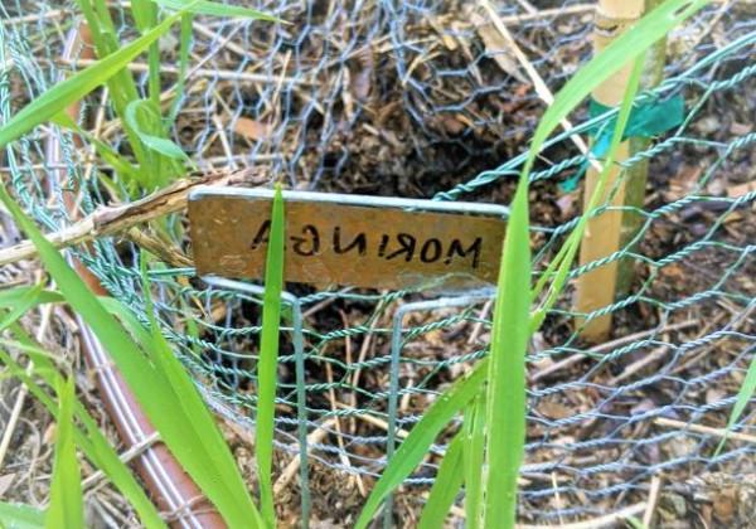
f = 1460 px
[request] What's the camera's distance to the wooden label seen at (348,238)? Roughly is fine. Write numbers in words.
[reply] four hundred six millimetres
[request] Give me the range from the camera to the thin grass leaf seen at (594,199). Roughly is fine. Write numbers in words.
[reply] three hundred eighty-five millimetres
[request] Given the green foliage seen at (269,357) and the teal tape on stake seen at (635,127), return the one farther from the camera.
[reply] the teal tape on stake
[request] Estimate how far from the lens the point at (326,389) is. Roughly is fine. Write numbers in words.
[reply] five hundred eighty-four millimetres
